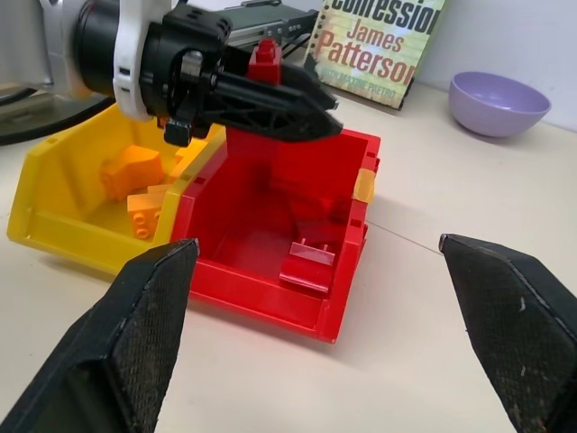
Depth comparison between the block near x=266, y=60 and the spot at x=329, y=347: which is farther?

spot at x=329, y=347

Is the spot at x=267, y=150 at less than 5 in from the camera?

no

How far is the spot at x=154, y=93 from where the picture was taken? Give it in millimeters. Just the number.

172

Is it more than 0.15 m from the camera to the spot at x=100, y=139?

yes

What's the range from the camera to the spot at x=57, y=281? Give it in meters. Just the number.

0.255

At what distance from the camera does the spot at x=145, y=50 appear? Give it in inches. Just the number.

6.5

